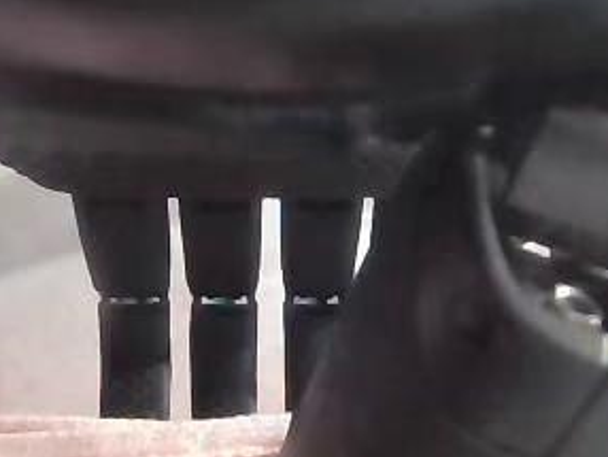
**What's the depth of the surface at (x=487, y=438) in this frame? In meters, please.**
0.06 meters.

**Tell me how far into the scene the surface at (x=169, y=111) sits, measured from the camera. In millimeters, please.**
64 millimeters.

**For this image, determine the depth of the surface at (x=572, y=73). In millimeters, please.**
57 millimeters.

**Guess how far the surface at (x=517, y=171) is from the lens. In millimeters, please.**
59 millimeters.

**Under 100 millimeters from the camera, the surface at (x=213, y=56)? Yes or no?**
Yes.

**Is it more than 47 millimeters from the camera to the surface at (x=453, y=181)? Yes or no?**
Yes.

